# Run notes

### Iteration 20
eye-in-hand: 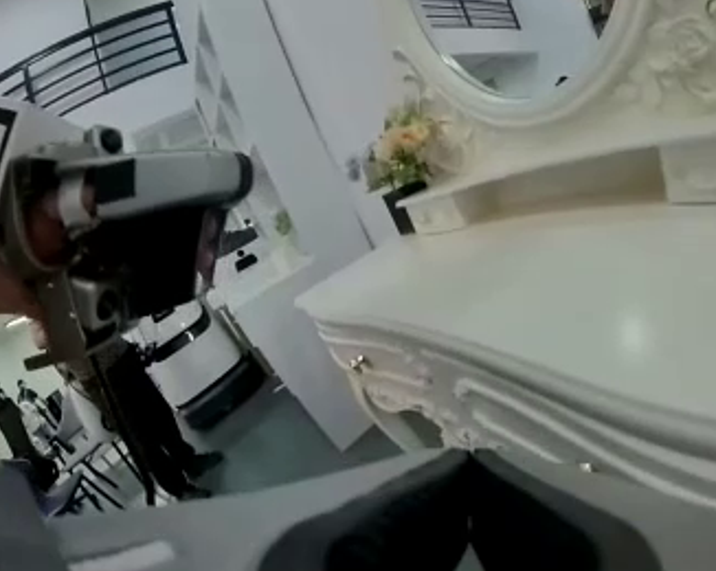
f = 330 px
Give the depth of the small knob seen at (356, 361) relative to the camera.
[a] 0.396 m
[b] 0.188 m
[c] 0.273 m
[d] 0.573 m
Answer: d
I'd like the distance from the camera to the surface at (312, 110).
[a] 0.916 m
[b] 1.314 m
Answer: b
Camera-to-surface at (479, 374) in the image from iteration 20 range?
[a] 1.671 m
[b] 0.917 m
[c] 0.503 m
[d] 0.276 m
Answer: d

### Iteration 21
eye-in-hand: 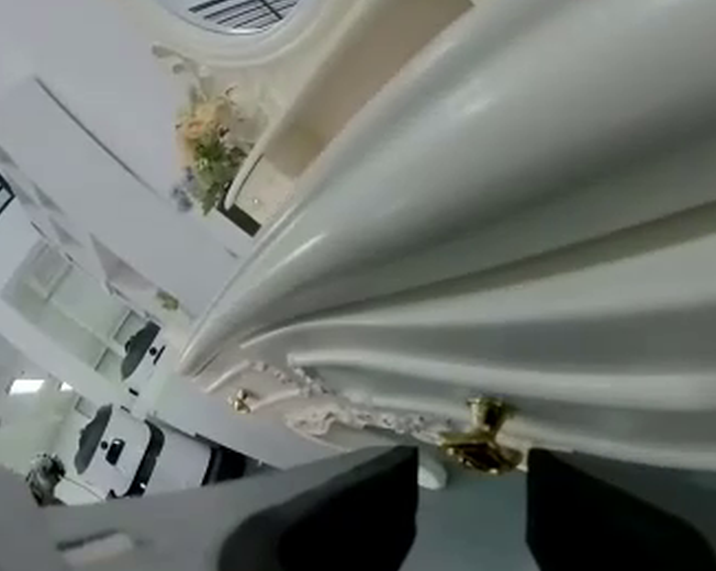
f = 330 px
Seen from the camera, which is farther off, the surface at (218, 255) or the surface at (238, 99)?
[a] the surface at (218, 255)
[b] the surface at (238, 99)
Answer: a
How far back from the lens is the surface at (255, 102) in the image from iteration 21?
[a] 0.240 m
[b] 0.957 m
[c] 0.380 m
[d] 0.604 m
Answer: d
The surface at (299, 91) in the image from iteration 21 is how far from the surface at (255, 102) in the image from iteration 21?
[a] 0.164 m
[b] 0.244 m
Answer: b
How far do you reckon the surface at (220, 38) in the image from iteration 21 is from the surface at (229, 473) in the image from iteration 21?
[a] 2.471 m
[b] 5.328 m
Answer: a
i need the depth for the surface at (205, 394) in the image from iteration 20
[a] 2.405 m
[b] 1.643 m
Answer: a
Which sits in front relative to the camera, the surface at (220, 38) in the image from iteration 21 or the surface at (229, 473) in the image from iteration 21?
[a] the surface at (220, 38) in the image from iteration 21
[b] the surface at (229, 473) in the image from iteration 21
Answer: a
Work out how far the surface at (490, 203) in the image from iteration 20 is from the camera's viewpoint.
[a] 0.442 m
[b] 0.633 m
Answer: b
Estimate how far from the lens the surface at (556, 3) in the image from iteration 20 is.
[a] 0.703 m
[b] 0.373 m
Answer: b
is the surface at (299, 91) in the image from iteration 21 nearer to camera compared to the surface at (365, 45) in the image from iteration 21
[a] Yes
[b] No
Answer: b
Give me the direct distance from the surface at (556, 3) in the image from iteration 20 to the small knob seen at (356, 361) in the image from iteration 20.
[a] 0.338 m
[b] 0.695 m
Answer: b
